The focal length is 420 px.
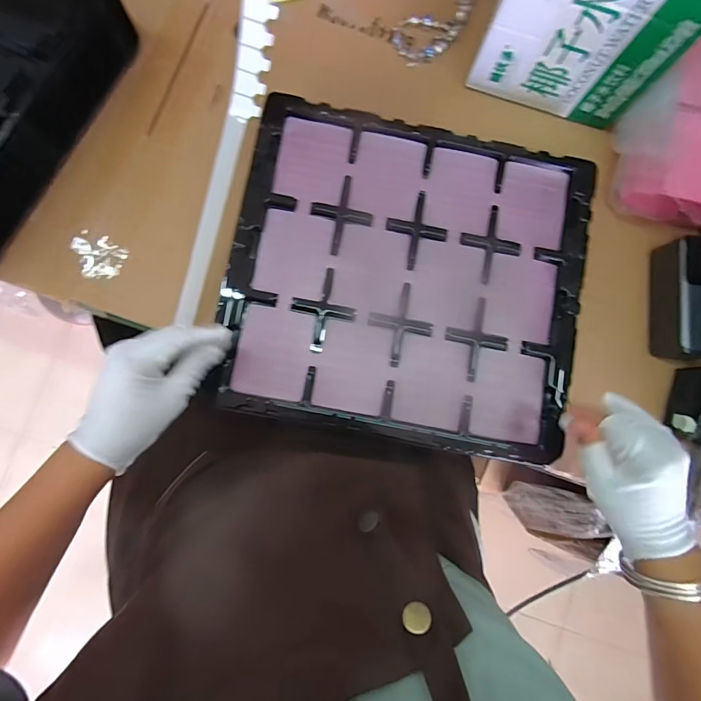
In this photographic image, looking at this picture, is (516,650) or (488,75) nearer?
(516,650)

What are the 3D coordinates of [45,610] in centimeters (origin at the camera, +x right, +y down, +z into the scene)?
(-33.1, 28.3, 46.0)

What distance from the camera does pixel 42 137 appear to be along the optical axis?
43.0cm

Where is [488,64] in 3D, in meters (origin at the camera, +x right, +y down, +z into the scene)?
(0.155, -0.319, 0.464)

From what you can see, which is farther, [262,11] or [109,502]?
[109,502]

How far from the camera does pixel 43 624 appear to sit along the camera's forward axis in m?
0.46

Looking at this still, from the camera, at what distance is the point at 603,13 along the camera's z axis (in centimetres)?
38.4

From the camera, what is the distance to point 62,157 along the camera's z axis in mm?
462

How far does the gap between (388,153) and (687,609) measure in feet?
1.61

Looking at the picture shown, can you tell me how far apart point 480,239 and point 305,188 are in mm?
196

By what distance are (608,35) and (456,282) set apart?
0.887ft

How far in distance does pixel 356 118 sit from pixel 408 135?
5.9 cm

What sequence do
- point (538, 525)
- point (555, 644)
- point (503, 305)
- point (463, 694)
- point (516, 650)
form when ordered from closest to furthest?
point (463, 694), point (516, 650), point (503, 305), point (538, 525), point (555, 644)

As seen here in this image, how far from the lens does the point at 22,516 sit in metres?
0.32

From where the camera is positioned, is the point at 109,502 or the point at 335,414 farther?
the point at 109,502

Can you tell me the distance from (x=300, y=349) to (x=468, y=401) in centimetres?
18.2

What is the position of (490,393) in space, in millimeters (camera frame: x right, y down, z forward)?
(146, 45, 438)

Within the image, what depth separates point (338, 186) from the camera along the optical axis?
45.4cm

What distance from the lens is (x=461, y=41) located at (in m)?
0.50

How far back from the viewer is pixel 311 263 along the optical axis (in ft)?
1.46

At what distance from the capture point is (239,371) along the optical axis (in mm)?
429

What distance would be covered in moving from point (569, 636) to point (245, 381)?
1343 millimetres

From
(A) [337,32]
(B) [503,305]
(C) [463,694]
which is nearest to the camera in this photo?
(C) [463,694]
